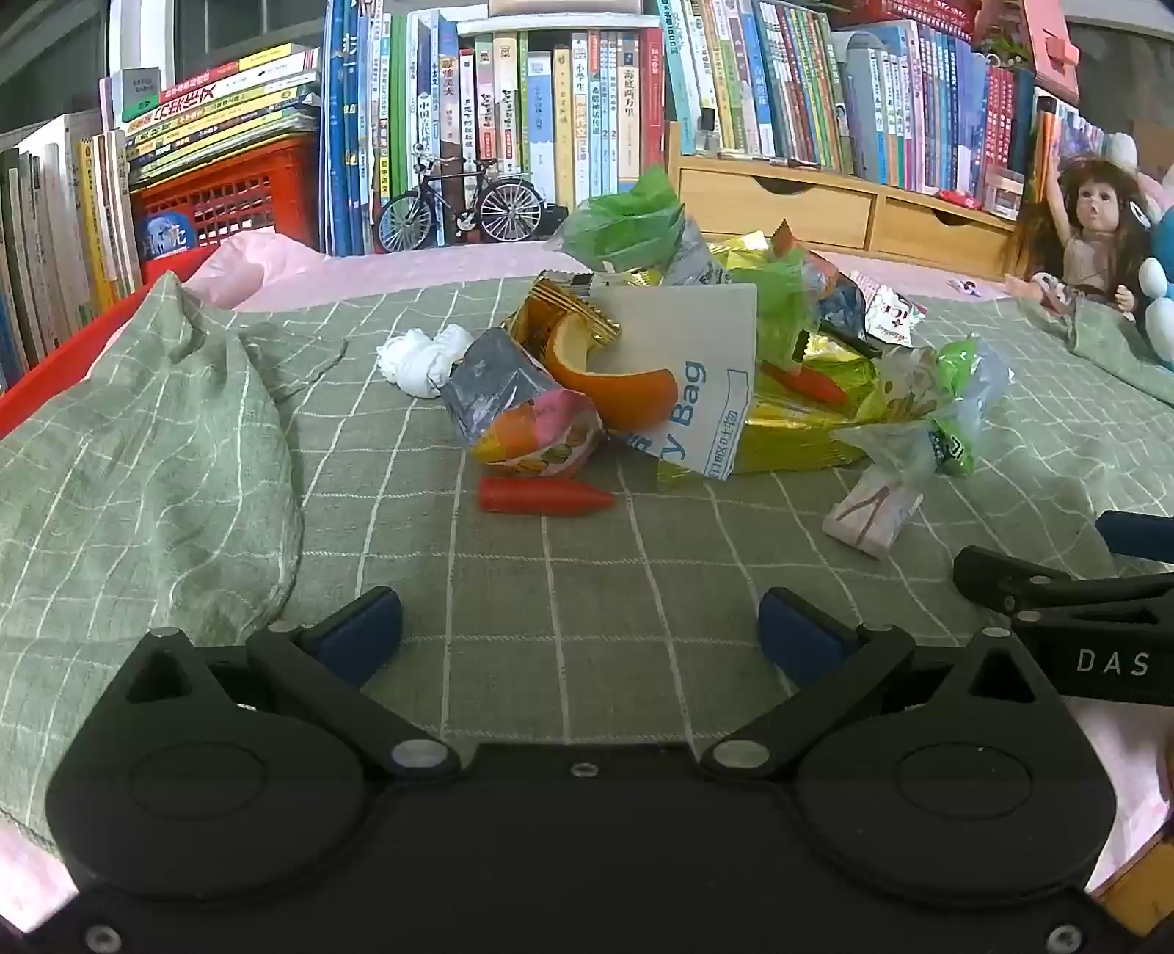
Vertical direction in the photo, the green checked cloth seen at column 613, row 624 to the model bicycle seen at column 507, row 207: up.
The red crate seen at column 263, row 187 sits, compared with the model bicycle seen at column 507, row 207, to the left in the photo.
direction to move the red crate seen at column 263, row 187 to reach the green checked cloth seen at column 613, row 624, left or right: right
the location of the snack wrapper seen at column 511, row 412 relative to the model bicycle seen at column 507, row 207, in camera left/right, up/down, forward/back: 0.055 m to the right, 0.242 m down and 0.340 m back
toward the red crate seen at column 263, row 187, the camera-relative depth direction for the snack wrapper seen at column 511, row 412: farther
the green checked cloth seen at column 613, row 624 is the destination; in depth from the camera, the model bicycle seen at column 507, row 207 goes closer
